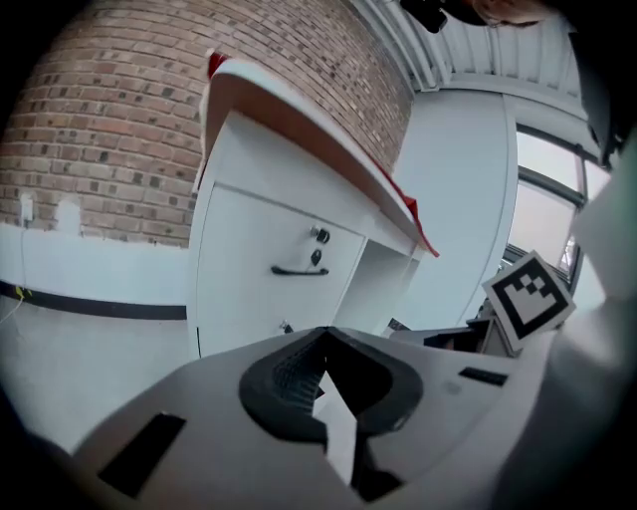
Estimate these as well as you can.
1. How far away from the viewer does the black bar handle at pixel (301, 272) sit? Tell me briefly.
Approximately 229 mm.
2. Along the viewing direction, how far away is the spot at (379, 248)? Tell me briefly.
About 832 mm.
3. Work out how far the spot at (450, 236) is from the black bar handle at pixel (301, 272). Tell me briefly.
Looks like 1334 mm.
